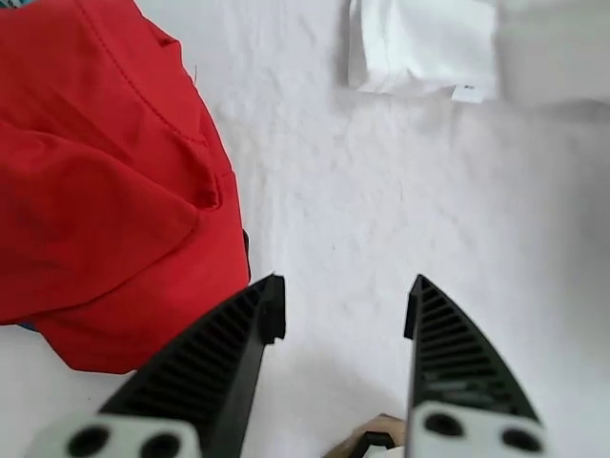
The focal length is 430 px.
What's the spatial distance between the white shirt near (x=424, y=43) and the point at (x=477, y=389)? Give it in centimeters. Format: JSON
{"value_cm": 21}

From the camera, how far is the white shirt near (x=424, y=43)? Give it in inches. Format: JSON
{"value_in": 9}

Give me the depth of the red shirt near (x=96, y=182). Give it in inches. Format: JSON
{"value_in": 7}

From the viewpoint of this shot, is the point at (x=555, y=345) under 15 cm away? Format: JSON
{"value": false}

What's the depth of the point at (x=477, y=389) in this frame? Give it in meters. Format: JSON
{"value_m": 0.08}

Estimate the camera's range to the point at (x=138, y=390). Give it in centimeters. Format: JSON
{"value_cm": 9}

